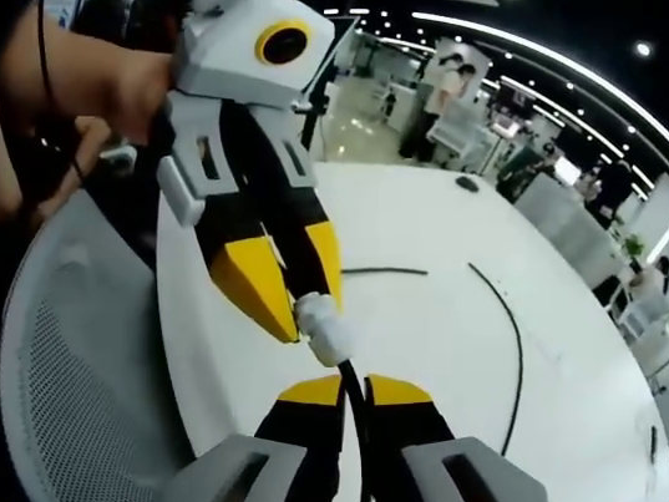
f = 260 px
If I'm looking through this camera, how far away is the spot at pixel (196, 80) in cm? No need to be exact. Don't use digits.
nine centimetres
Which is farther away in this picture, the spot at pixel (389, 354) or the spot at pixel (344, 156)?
the spot at pixel (344, 156)
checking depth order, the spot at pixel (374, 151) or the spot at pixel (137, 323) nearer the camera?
the spot at pixel (137, 323)
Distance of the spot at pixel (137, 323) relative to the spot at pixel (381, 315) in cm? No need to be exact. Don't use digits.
thirty-three centimetres
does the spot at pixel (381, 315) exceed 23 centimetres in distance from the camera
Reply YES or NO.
YES
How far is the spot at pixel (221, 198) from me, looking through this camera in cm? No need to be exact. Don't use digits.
ten centimetres
